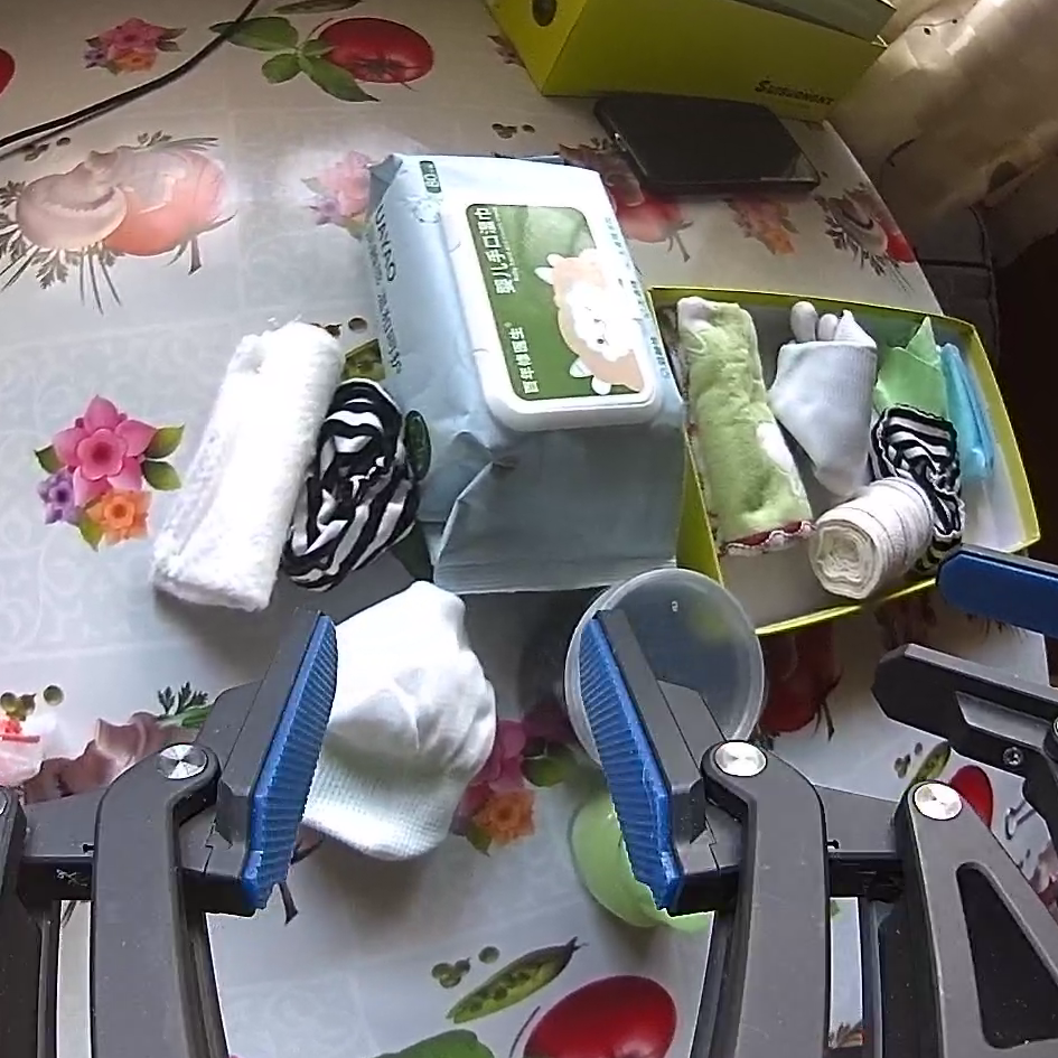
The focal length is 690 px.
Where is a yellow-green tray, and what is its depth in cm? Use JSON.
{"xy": [1007, 419], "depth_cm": 34.5}
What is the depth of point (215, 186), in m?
0.289
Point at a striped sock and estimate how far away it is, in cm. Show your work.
Pixel: (352, 492)
Endpoints: (335, 587), (391, 396)
Span in the image = √((391 − 335)² + (587 − 396)²) = 199 px
Actual span ≈ 6.9 cm
Depth = focal length × actual span / span in the image = 690 × 6.9 / 199 = 23.9 cm
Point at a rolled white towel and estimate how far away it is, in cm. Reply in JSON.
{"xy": [251, 452], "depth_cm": 22.2}
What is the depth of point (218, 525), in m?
0.213
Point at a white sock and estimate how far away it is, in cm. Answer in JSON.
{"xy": [419, 733], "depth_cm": 19.2}
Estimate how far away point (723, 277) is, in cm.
35.3
